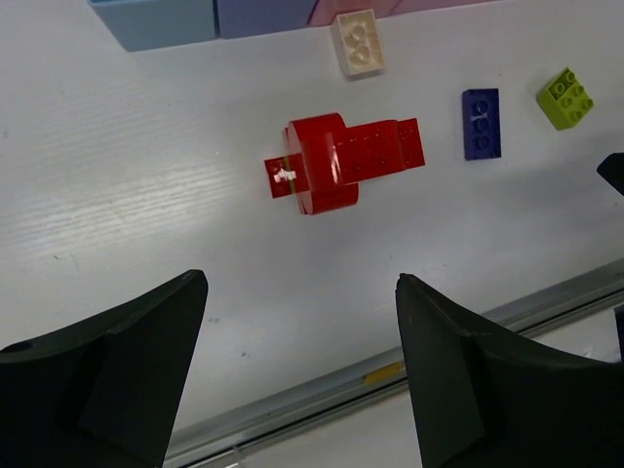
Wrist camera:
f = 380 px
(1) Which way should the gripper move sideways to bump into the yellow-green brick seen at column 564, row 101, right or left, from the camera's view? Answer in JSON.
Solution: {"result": "right"}
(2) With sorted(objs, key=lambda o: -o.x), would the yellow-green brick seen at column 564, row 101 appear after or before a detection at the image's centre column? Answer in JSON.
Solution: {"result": "before"}
